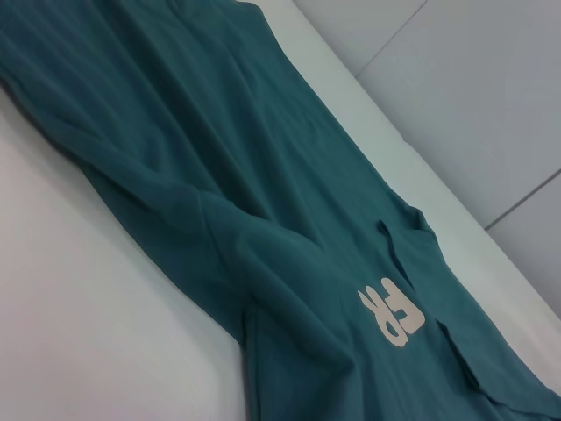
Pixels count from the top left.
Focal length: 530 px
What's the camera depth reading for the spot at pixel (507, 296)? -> 69 cm
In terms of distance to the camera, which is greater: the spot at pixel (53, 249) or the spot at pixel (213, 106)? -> the spot at pixel (213, 106)
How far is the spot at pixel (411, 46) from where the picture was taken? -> 100 cm
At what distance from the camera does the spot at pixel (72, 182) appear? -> 27 cm
